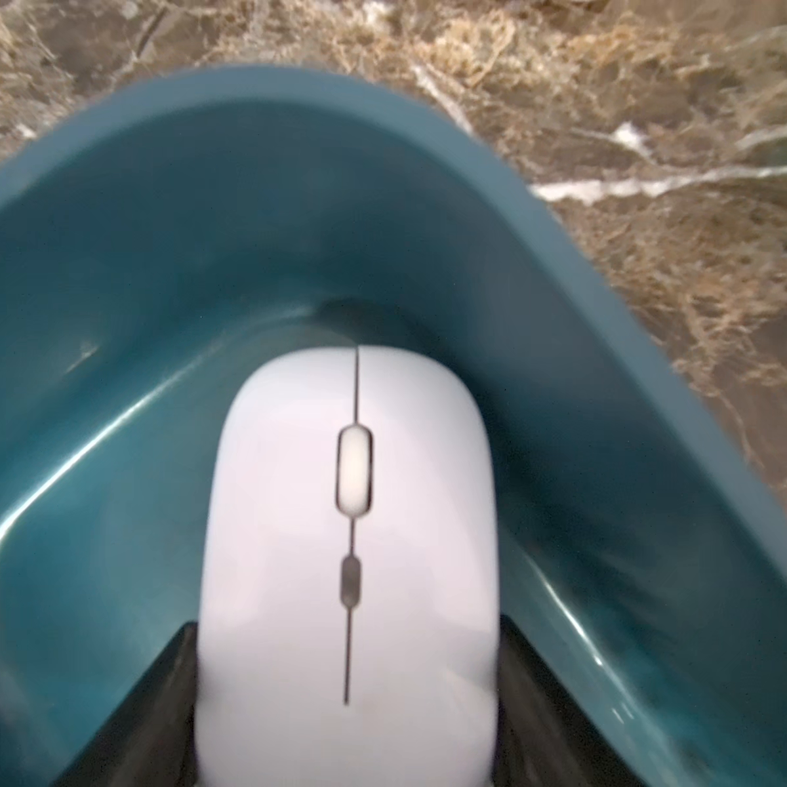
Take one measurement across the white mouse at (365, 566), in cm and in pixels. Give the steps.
Physical size ≈ 5.4 cm
Edge pixels: (204, 566), (497, 566)
Size in pixels = 497 − 204 = 293 px
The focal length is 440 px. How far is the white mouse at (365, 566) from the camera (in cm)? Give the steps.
Depth = focal length × physical size ÷ size in pixels = 440 × 5.4 ÷ 293 = 8.1 cm
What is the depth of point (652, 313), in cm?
12.4
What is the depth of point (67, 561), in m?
0.116
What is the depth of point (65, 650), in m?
0.112
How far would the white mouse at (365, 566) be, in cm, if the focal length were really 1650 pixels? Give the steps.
Depth = focal length × physical size ÷ size in pixels = 1650 × 5.4 ÷ 293 = 30.4 cm
